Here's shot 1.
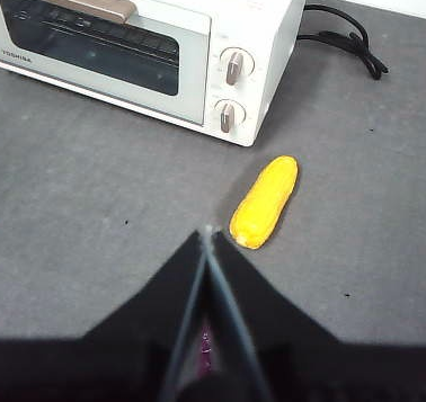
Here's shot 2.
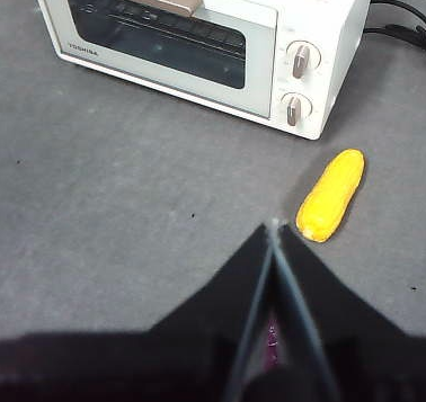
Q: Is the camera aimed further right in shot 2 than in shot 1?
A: no
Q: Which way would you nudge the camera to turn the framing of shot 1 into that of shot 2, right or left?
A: left
